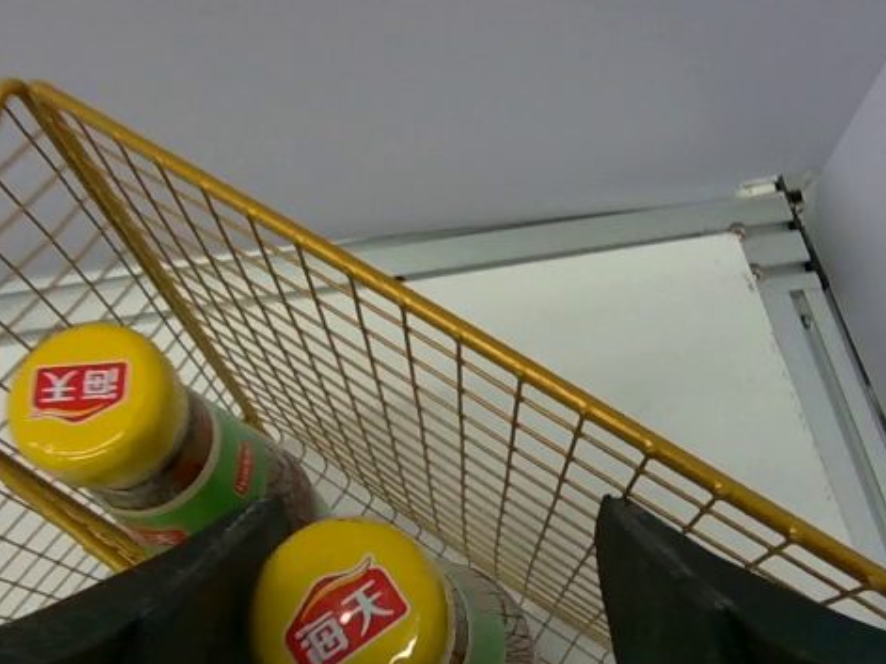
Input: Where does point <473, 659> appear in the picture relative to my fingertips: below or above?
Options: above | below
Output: below
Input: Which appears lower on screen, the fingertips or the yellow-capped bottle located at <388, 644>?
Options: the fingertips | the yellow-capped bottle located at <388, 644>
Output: the yellow-capped bottle located at <388, 644>
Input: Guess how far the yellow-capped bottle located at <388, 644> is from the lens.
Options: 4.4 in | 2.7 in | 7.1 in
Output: 4.4 in
